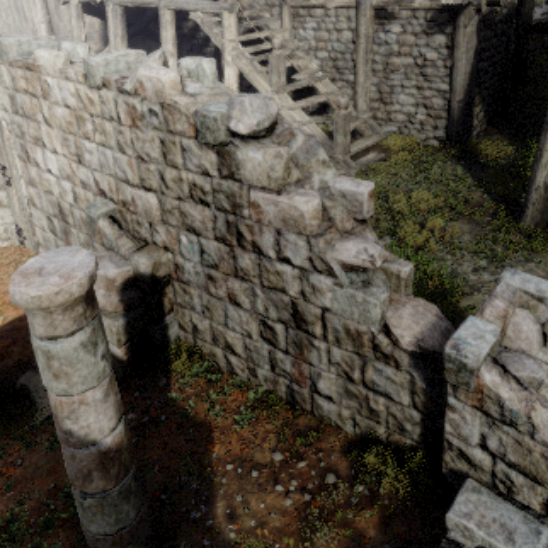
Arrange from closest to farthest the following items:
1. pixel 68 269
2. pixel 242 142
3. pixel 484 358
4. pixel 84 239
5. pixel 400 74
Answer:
pixel 68 269 → pixel 484 358 → pixel 242 142 → pixel 84 239 → pixel 400 74

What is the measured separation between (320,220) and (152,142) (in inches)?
97.3

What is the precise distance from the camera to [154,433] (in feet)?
22.6

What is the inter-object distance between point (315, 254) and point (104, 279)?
329 cm

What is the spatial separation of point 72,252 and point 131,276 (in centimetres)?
347

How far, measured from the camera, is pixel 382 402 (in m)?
5.90

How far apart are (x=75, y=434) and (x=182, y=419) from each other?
2.81 metres

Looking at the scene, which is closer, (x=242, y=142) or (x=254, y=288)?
(x=242, y=142)

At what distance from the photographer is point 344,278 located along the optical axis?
5474 millimetres

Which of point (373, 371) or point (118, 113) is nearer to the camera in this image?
point (373, 371)

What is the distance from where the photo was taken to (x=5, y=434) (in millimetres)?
7173

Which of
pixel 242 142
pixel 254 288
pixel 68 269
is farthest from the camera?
pixel 254 288

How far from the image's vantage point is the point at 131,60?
22.9 ft

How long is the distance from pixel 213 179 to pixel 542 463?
4.05 meters

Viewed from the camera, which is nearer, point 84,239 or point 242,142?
point 242,142

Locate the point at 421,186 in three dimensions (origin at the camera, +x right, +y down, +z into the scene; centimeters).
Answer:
(311, -189, 1141)

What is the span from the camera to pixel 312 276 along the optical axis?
568cm

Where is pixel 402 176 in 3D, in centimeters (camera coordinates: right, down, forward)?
(282, -218, 1181)

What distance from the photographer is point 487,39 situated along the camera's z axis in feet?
40.8

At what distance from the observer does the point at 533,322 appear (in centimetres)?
505

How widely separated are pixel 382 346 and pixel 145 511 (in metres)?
2.66

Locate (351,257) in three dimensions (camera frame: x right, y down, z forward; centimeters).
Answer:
(75, -18, 533)

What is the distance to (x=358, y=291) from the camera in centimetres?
540
